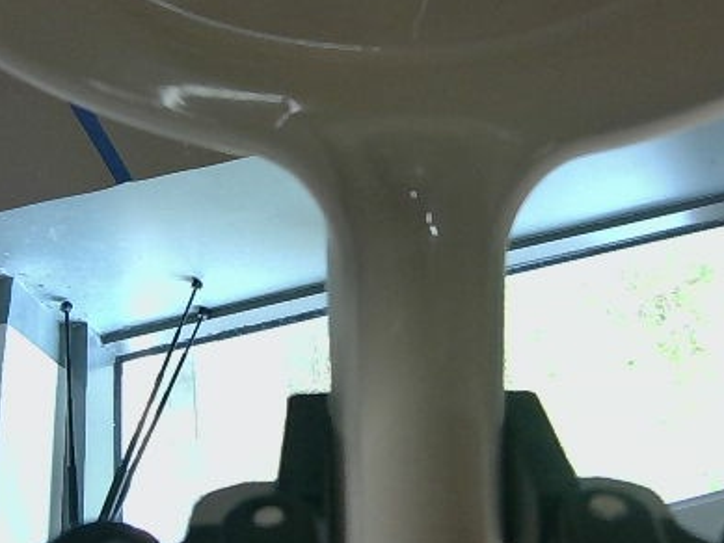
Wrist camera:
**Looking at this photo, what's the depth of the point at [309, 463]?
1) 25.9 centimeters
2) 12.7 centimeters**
2

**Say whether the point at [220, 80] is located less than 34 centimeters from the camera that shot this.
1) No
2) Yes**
2

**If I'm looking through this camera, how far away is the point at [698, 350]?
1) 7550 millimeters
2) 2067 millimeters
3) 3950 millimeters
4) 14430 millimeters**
2

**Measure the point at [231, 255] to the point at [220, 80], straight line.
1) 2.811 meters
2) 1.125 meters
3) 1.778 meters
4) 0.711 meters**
3

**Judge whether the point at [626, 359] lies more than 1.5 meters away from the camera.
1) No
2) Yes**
2

